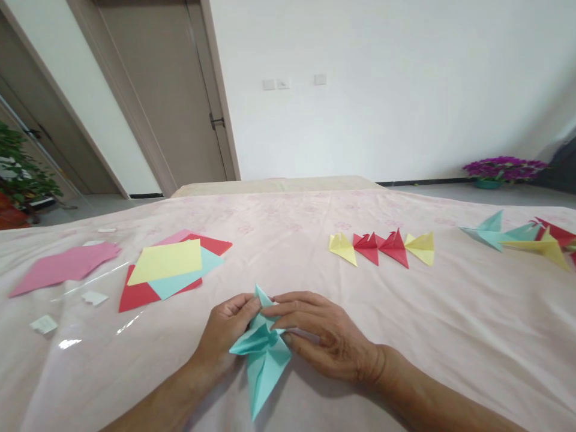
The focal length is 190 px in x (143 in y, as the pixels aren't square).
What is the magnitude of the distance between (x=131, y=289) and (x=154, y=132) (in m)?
2.066

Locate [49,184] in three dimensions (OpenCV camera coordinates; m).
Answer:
(-2.383, -0.420, 1.547)

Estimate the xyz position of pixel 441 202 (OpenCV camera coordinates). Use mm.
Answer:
(564, -68, 787)

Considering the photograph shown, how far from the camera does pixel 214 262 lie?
42.9 centimetres

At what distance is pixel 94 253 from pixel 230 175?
178.9 centimetres

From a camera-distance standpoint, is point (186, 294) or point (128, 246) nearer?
point (186, 294)

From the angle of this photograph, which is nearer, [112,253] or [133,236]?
[112,253]

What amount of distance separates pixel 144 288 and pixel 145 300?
3.7cm

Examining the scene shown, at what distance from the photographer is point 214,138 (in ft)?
5.809

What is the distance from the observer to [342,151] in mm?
2100

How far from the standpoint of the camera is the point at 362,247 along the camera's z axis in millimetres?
483

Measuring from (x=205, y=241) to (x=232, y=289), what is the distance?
20.9 centimetres

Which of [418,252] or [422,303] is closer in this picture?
[422,303]

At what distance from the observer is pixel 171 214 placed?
65.1 centimetres

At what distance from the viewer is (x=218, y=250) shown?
469mm

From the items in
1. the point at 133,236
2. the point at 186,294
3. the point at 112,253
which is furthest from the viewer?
the point at 133,236

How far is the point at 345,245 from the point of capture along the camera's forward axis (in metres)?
0.493

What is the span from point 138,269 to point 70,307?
0.125 metres

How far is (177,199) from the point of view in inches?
30.86

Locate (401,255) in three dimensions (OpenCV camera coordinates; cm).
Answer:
(25.2, 11.8, 46.9)

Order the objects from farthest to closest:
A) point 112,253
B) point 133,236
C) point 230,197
1. point 230,197
2. point 133,236
3. point 112,253

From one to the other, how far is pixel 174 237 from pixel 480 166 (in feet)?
8.832

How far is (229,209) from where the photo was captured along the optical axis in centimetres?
68.5
